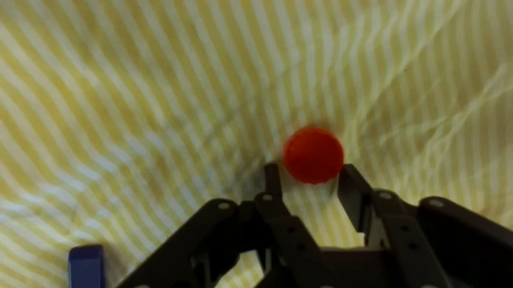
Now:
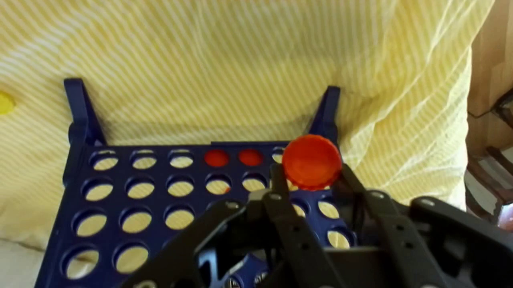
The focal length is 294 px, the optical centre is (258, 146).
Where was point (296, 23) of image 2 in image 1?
[446, 149]
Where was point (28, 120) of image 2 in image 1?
out of view
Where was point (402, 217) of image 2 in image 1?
on the gripper
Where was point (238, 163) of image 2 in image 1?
out of view
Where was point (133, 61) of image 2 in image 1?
hidden
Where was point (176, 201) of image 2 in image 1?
moved
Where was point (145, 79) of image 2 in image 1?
hidden
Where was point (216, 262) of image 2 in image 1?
on the gripper
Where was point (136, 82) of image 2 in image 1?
hidden
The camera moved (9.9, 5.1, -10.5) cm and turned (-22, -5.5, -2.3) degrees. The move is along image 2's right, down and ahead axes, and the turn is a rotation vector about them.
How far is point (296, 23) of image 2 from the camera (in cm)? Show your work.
Match in image 1: (446, 149)
Lens distortion: small
With the camera's turn undone = (446, 149) rotated by (22, 5.5, 2.3) degrees = (507, 36)
Disparity in x = 507 - 296 = 211 px
Pixels from centre = 507 - 258 = 249 px
Depth = (focal length * move right - pixels from centre * move ahead) / disparity = (294 * 9.9 - 249 * (-10.5)) / 211 = (2910.6 - (-2614.5)) / 211 = 5525.1 / 211 = 26.2 cm
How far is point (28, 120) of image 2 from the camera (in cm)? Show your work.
Match in image 1: out of view, so can't triangulate
Depth by eye ~ 28.9 cm
